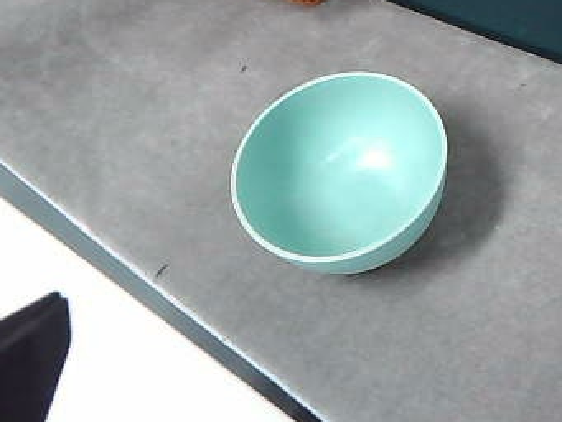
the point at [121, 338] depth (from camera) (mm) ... 450
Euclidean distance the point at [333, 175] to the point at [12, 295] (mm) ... 217
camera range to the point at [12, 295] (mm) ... 491
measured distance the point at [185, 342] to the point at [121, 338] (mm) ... 41
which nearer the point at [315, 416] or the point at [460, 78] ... point at [315, 416]
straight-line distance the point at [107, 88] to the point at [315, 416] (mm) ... 299
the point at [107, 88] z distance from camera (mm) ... 562
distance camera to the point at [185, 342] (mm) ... 436
